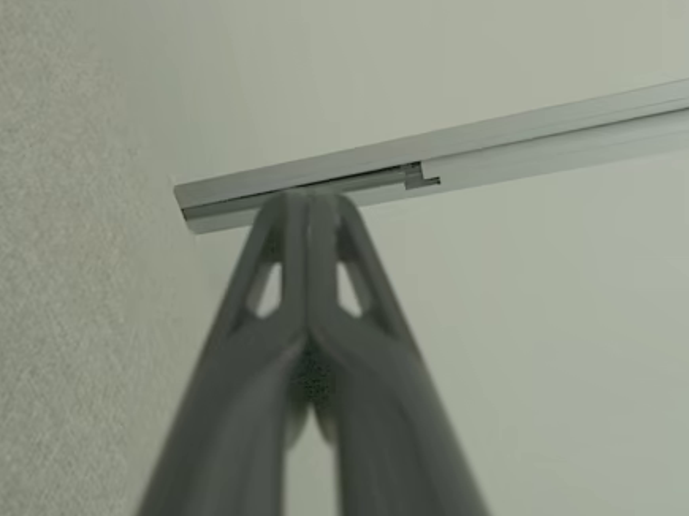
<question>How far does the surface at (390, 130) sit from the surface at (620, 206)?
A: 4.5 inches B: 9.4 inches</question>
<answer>B</answer>
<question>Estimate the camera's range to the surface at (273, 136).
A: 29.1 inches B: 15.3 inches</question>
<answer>A</answer>
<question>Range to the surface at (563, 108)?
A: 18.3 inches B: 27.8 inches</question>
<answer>B</answer>
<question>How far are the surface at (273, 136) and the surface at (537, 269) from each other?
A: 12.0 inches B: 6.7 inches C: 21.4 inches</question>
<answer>A</answer>
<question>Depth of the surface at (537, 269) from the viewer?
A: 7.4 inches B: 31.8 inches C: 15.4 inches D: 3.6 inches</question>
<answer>B</answer>
